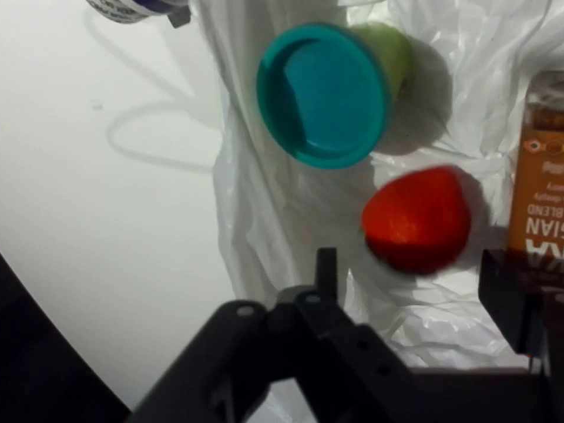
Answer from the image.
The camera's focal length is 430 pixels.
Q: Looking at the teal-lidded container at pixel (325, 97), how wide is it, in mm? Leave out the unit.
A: 50
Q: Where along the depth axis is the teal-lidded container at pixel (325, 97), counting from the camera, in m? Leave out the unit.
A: 0.155
